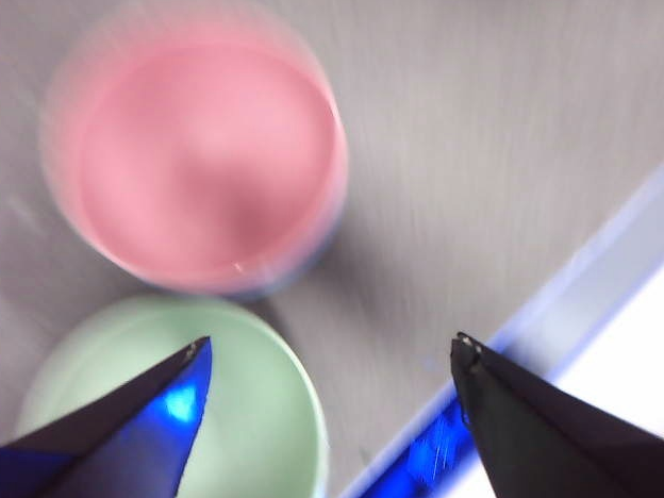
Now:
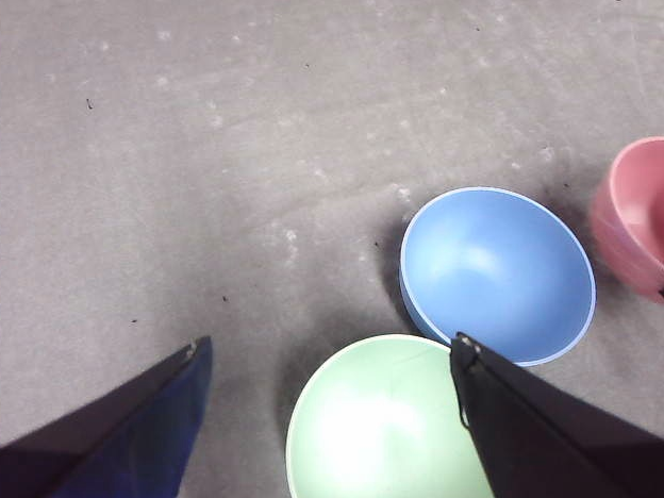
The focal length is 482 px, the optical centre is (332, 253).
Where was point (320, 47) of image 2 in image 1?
out of view
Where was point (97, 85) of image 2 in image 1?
out of view
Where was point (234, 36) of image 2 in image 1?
out of view
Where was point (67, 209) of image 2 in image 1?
out of view
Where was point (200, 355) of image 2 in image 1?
on the gripper
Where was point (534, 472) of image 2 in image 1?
on the gripper
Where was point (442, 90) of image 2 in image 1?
out of view
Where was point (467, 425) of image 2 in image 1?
on the gripper
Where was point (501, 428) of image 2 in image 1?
on the gripper
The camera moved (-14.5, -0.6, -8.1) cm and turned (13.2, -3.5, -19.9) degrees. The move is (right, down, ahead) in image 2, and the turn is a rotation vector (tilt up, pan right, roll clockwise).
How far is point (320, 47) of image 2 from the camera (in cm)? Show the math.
Same point in image 1: out of view, so can't triangulate
Depth ≈ 58.2 cm
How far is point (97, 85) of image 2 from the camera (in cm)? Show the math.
Same point in image 1: out of view, so can't triangulate
Depth ≈ 52.4 cm
